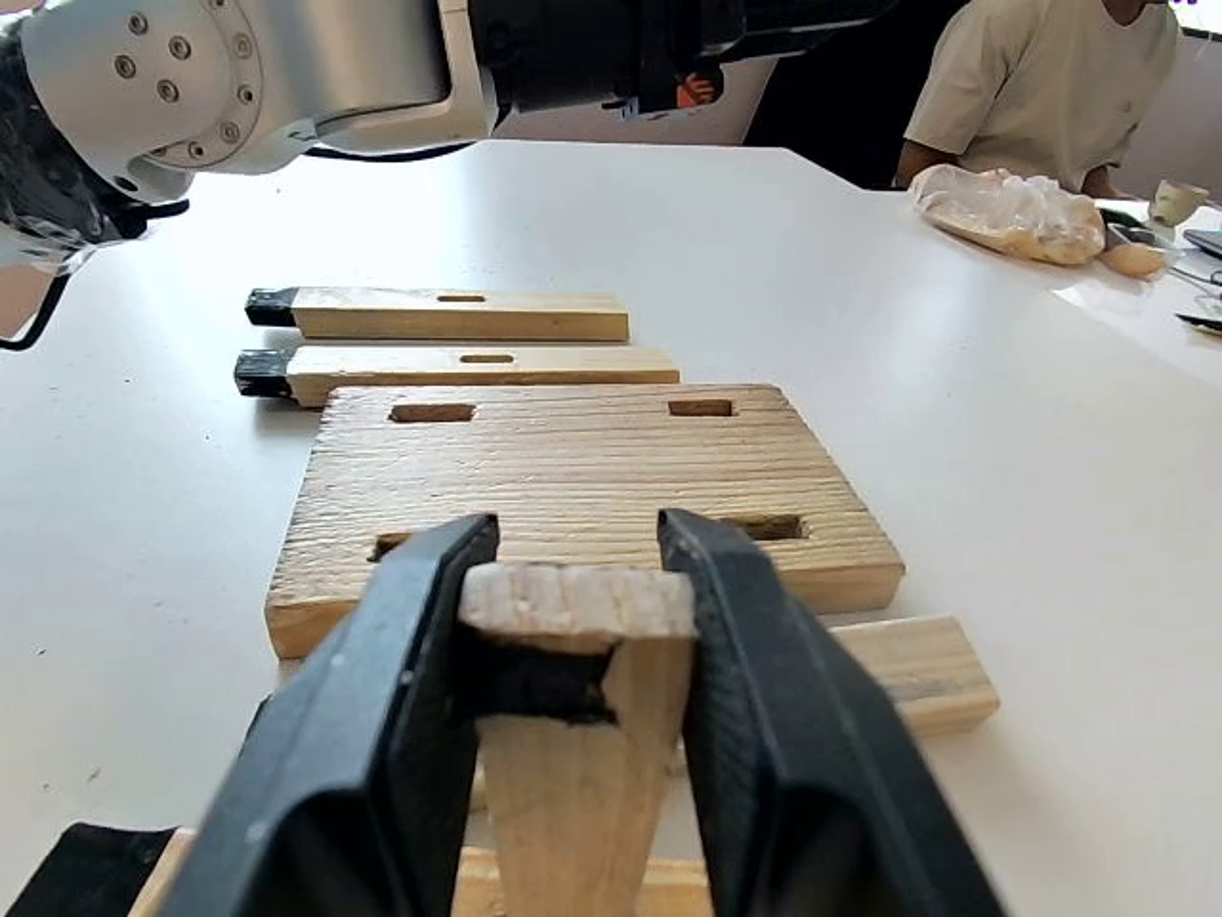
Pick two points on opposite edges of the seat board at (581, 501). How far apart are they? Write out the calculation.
Actual span ≈ 20.1 cm
Opposite edges: (289, 526), (844, 479)
Apparent span = √((844 - 289)² + (526 - 479)²) = 557 px
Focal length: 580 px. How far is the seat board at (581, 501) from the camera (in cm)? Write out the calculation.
Depth = focal length × actual span / apparent span = 580 × 20.1 / 557 = 20.9 cm
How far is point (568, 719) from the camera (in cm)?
7.5
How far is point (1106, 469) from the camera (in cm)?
28.0
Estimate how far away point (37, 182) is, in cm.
18.4
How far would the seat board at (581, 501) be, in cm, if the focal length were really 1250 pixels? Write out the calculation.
Depth = focal length × actual span / apparent span = 1250 × 20.1 / 557 = 45.1 cm
